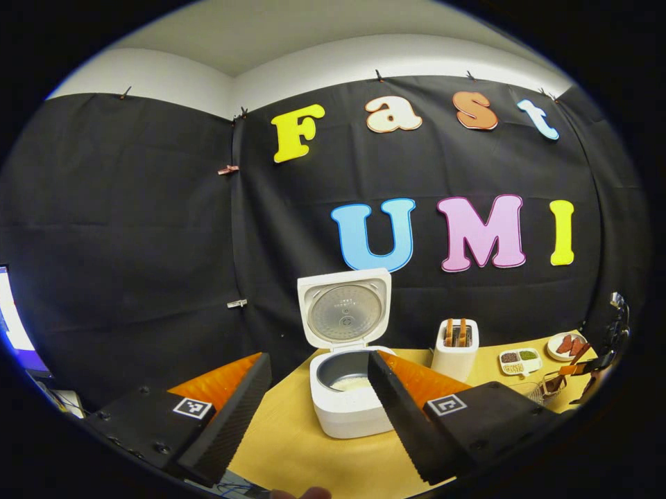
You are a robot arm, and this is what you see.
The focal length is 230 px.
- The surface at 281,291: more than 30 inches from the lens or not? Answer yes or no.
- yes
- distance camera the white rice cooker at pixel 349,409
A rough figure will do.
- 12 inches
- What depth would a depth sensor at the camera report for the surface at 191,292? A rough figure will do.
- 30 inches
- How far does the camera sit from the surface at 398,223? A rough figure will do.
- 32 inches
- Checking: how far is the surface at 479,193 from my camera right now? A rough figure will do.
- 27 inches
